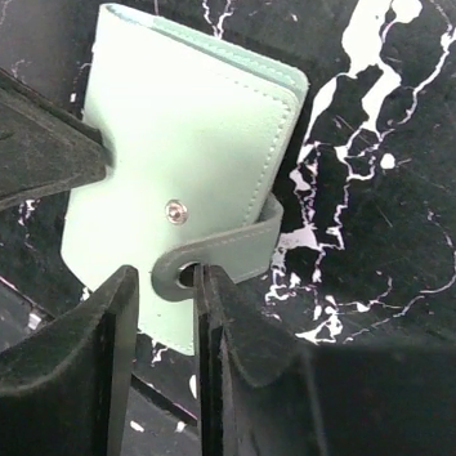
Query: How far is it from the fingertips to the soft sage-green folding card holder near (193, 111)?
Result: Distance is 50 mm.
